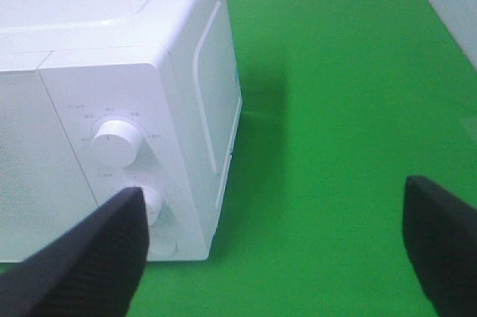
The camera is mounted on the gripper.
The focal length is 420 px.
Q: Is 'go left' good advice for getting the gripper to the round knob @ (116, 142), judging by the camera view?
(1) yes
(2) no
A: 1
Q: If the wrist turned the camera away from the round knob, would it be turning left or right?
(1) left
(2) right
A: 2
